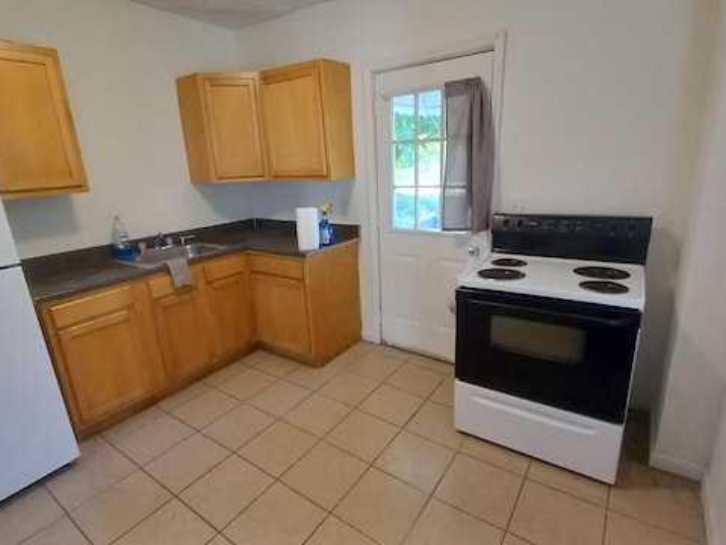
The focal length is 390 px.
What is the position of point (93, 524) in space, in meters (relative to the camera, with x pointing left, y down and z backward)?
(1.14, 1.06, -1.61)

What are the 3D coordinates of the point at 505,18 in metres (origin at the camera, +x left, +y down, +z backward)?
(-0.75, -1.35, -2.12)

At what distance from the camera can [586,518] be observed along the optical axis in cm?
160

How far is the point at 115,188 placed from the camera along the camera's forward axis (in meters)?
2.56

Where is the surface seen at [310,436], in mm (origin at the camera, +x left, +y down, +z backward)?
(286, 885, -2109)

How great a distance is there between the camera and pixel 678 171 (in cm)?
189

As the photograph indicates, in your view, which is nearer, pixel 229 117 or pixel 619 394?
pixel 619 394

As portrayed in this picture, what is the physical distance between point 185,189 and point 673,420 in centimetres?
323

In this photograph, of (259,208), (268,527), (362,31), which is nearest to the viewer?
(268,527)

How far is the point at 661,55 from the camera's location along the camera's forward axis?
71.1 inches

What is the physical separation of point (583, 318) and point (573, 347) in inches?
5.7

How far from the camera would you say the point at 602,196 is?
6.78 feet

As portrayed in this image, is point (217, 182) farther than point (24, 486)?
Yes

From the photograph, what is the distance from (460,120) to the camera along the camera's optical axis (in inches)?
90.6

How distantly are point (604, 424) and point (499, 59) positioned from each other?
73.6 inches

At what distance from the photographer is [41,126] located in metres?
1.94

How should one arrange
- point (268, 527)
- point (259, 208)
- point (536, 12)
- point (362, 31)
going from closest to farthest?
point (268, 527), point (536, 12), point (362, 31), point (259, 208)

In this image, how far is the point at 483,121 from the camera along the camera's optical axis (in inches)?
88.5

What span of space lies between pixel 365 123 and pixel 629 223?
168 centimetres

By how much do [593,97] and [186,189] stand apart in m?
2.70

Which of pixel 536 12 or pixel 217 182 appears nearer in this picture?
pixel 536 12

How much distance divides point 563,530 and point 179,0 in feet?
11.6

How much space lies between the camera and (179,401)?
2443mm
